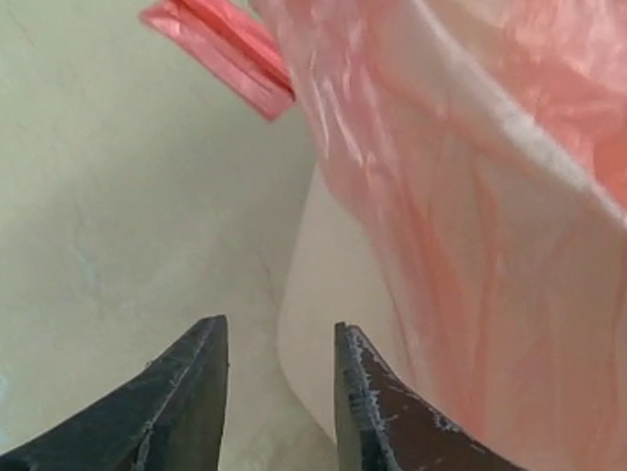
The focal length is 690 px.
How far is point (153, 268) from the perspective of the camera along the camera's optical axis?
1.187ft

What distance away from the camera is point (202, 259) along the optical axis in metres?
0.369

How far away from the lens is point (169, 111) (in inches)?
15.95

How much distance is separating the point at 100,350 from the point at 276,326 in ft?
0.291

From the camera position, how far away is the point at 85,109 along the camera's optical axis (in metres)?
0.396

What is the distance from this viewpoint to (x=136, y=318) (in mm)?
348

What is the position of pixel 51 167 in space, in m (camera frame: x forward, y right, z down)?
(0.376, -0.144, -0.037)

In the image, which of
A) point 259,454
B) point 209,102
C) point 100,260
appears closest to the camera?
point 259,454

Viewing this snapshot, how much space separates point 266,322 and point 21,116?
0.182 m

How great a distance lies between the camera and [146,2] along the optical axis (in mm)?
438

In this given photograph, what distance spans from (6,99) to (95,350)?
160mm

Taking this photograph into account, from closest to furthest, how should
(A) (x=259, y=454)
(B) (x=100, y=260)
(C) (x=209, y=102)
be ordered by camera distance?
(A) (x=259, y=454) < (B) (x=100, y=260) < (C) (x=209, y=102)

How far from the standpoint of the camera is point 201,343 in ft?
0.413

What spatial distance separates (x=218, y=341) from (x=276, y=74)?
1.035 ft

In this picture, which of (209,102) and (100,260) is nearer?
(100,260)

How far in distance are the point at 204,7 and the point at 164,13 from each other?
0.026 metres

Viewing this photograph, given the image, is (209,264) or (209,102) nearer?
(209,264)

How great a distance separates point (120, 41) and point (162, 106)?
54 millimetres

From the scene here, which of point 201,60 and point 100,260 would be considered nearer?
point 100,260

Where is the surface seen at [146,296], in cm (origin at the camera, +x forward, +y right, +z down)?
(35.4, -8.6, 3.1)

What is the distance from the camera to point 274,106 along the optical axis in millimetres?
420

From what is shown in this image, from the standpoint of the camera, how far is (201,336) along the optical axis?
0.435ft

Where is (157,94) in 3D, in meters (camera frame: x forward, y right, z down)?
(0.409, -0.094, -0.085)
